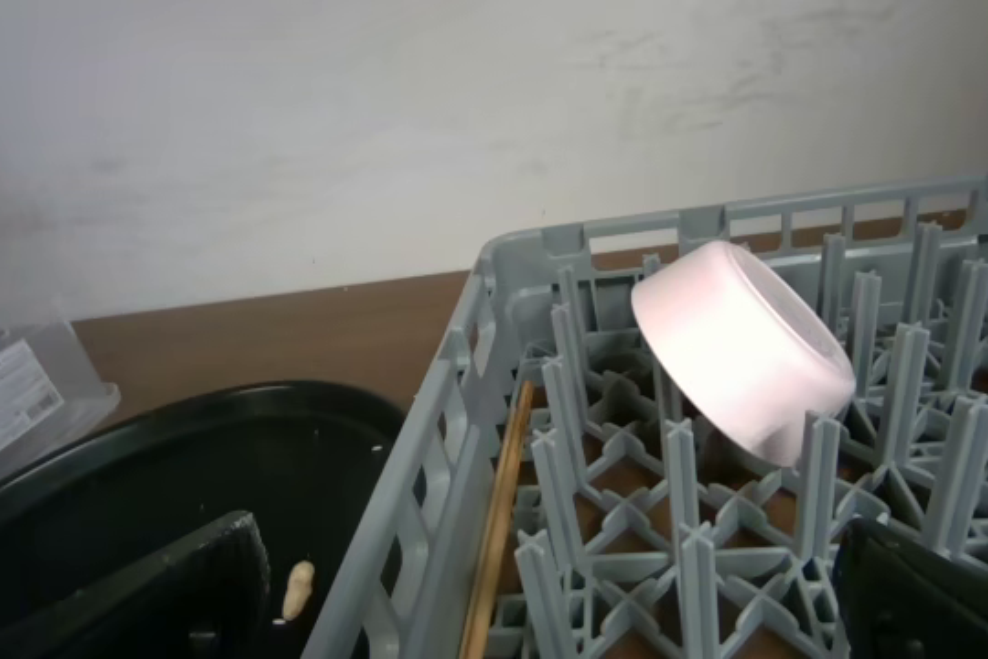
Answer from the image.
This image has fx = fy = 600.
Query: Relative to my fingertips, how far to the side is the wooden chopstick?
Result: To line the gripper up with the wooden chopstick, it needs to move 2.6 centimeters to the left.
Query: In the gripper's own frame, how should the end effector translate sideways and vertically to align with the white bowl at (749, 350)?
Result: To center the white bowl at (749, 350) on the tool axis, the gripper moves 8.8 centimeters to the right and 4.4 centimeters down.
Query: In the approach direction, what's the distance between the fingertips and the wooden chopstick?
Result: Ignoring sideways offset, the wooden chopstick is ahead of the fingertips along the approach axis by 11.4 centimeters.
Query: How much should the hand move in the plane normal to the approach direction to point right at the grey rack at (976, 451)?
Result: The alignment correction needed for the grey rack at (976, 451) in the tool frame is 16.2 centimeters to the right and 6.2 centimeters down.
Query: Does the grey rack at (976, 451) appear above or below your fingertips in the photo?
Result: The grey rack at (976, 451) appears above the fingertips in the photo.
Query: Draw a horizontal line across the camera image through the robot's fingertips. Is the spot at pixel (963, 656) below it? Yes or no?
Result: Yes.
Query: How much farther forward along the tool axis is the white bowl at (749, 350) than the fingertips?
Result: In the gripper's forward direction, the gap from the tips to the white bowl measures 15.7 centimeters.
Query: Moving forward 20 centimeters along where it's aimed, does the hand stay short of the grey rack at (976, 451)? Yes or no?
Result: No.
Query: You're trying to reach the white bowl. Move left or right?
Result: The lateral correction needed for the white bowl is to the right.
